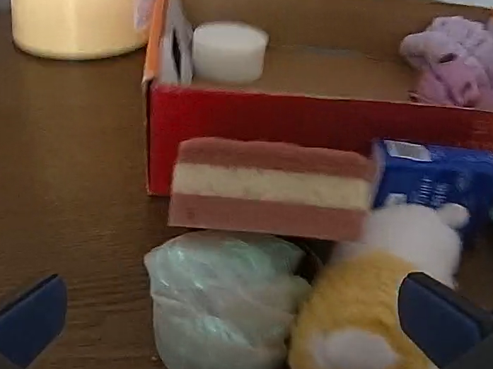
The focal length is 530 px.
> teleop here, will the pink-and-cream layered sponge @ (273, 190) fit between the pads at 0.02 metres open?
no
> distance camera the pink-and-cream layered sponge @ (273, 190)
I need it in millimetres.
183
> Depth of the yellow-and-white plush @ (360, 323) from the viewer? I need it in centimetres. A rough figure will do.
16
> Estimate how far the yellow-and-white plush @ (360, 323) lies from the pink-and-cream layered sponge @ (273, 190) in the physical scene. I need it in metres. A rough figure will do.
0.05
